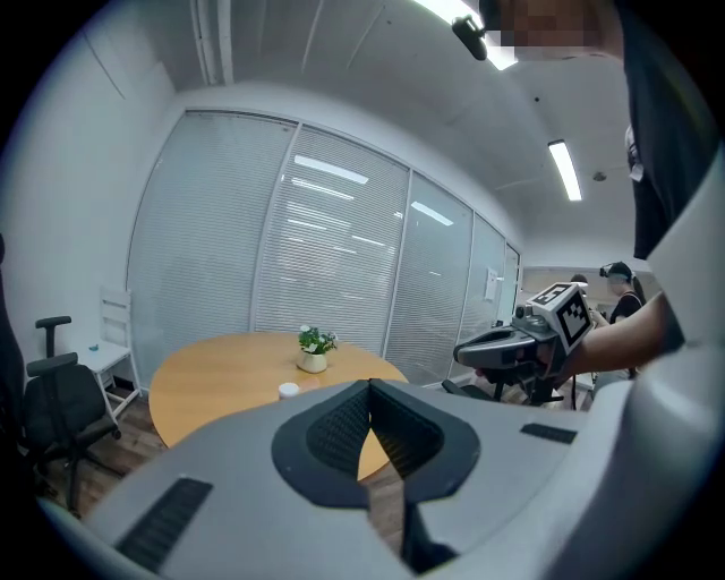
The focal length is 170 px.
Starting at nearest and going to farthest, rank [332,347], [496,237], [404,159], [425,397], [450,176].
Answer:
[425,397] < [332,347] < [404,159] < [450,176] < [496,237]

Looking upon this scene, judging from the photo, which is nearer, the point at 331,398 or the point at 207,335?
the point at 331,398

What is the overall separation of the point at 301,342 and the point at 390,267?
1.011m

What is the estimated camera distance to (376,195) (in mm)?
1352

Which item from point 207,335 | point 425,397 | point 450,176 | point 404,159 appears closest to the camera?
point 425,397

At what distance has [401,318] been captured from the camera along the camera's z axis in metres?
1.549

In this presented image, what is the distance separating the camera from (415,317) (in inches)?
63.34

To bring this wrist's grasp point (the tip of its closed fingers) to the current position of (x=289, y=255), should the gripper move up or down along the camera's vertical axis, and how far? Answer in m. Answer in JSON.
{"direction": "up", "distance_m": 0.304}

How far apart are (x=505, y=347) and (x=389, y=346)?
56.14 inches

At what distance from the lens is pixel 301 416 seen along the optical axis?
0.061m

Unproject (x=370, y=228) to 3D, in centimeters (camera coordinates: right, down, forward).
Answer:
(5.9, -51.7, 135.7)

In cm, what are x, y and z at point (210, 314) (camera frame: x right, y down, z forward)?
(-106.1, 16.4, 93.5)

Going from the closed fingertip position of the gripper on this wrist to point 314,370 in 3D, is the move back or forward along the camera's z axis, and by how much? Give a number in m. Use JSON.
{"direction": "forward", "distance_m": 0.523}

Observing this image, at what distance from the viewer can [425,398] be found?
0.078m

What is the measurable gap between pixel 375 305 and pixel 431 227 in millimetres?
980

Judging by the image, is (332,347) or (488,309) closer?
(332,347)

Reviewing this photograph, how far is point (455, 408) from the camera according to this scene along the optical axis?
0.061 meters

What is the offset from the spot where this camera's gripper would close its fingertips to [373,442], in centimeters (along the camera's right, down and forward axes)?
(1.5, 32.6, 23.2)

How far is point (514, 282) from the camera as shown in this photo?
2.595 m

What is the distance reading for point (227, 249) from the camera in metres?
0.959

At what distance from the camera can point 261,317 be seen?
109.2 cm

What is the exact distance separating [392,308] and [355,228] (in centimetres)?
75.2

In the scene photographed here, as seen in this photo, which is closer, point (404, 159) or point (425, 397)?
point (425, 397)

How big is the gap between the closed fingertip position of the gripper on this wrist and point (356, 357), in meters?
0.835

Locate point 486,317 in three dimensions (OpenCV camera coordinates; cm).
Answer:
(180.0, 39.8, 217.3)

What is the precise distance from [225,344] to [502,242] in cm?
344.5

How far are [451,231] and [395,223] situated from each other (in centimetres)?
75.2
